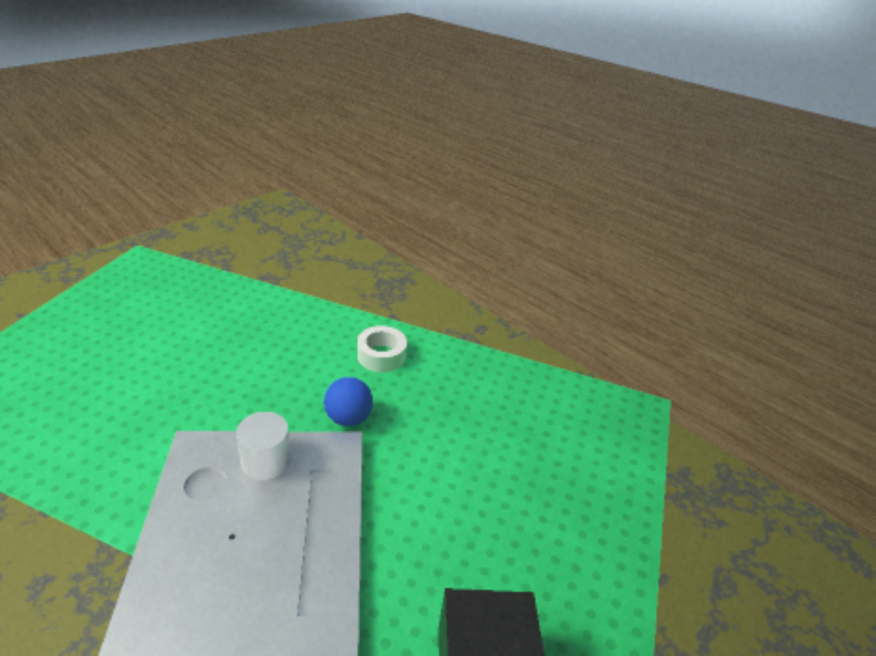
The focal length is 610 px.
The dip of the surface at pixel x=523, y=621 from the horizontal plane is 0 deg.
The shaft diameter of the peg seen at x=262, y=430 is 0.039 m.
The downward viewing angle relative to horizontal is 38 deg.
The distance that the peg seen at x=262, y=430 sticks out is 0.035 m.
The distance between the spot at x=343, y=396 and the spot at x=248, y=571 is 0.153 m.
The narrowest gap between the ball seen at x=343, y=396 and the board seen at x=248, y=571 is 0.006 m.
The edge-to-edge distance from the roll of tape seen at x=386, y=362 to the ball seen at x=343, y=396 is 0.045 m.
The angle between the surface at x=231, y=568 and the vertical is 90 deg.
